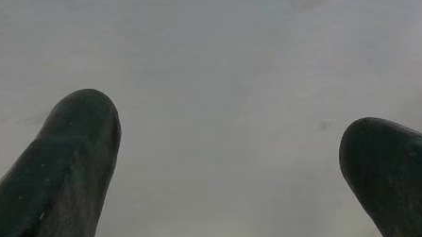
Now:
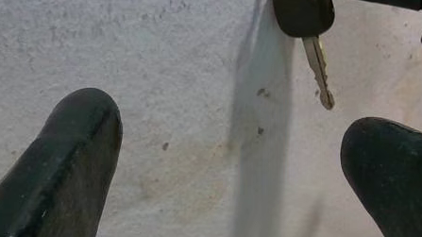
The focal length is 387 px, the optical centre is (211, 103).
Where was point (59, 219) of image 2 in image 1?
on the gripper
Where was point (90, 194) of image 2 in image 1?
on the gripper
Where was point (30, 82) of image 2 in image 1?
out of view
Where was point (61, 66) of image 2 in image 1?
out of view
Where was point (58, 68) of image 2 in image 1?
out of view
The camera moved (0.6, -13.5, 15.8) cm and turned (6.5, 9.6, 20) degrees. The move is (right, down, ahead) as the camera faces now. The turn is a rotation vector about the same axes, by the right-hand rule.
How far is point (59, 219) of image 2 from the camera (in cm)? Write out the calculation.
Match in image 1: it moves with the camera, so can't triangulate
Depth ≈ 6.3 cm
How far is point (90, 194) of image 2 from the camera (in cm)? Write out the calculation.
Match in image 1: it moves with the camera, so can't triangulate
Depth ≈ 7.8 cm
